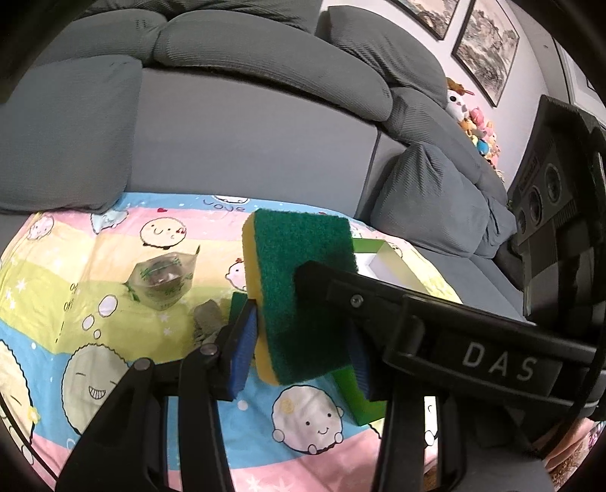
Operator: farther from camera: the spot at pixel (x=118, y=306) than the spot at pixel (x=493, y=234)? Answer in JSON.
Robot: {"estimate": false}
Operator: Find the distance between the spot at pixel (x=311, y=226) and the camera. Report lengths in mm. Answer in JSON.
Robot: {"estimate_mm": 128}
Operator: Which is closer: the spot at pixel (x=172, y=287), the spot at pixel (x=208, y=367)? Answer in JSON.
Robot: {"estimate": "spot at pixel (x=208, y=367)"}
